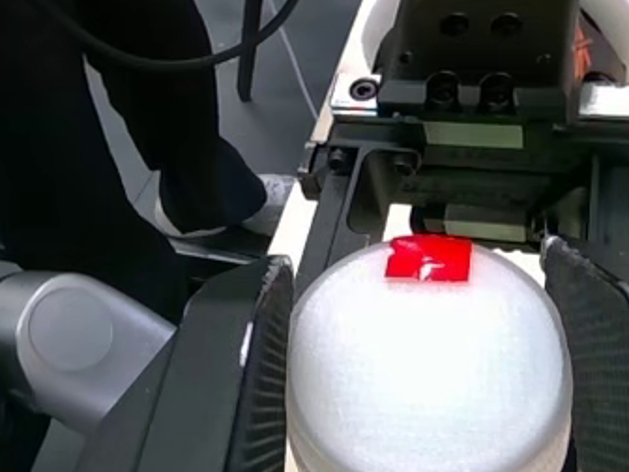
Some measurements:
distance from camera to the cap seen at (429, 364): 9 centimeters
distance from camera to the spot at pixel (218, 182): 98 centimeters
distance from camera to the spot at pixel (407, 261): 10 centimeters
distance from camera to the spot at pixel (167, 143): 93 centimeters
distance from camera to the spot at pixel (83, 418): 46 centimeters
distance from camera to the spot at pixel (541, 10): 14 centimeters
